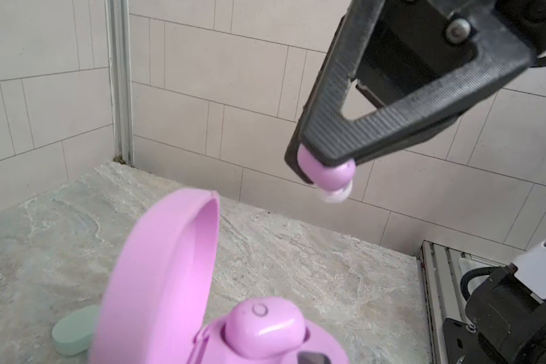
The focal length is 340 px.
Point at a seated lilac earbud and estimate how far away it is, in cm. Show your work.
Pixel: (266, 321)
Edges: (224, 333), (304, 320)
Size in pixels = sqrt((304 - 224)^2 + (333 - 320)^2) = 81 px
Actual size ≈ 2.0 cm
Distance = focal length * actual size / size in pixels = 340 * 2.0 / 81 = 8.4 cm
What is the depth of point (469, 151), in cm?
61.0
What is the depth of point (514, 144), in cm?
58.4
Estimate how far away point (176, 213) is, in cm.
7.5
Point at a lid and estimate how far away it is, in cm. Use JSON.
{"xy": [155, 295], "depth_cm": 6.2}
